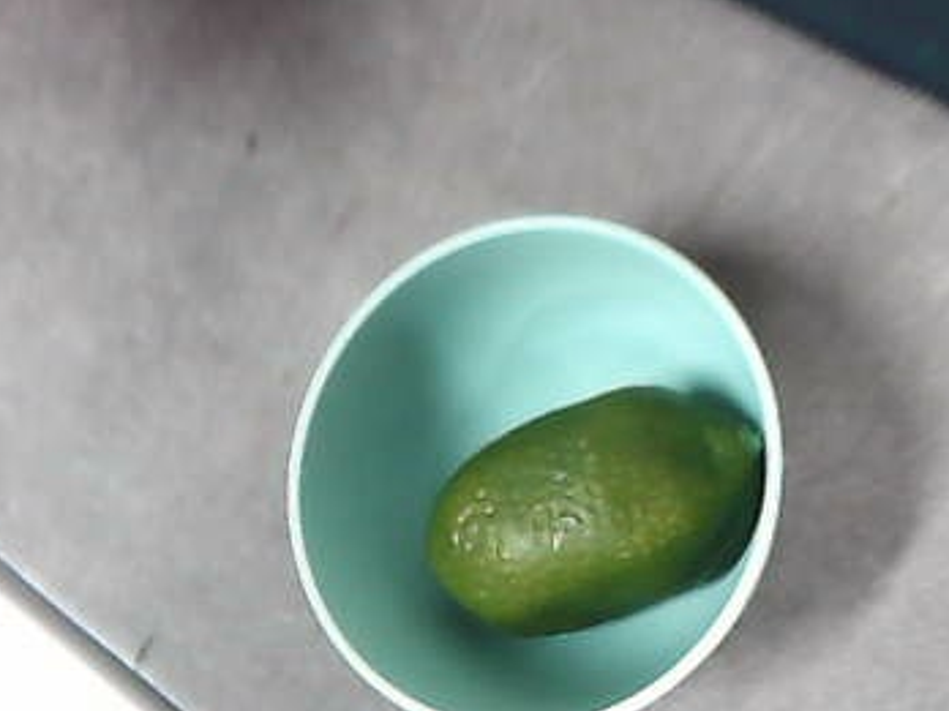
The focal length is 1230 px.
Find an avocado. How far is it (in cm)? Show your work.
Pixel: (590, 508)
Edges: (431, 570), (762, 452)
Span in pixels = √((762 - 431)² + (570 - 452)²) = 351 px
Actual span ≈ 8.3 cm
Depth = focal length × actual span / span in pixels = 1230 × 8.3 / 351 = 29.1 cm
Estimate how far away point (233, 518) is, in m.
0.366
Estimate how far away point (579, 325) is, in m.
0.318
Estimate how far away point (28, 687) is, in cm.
38.1
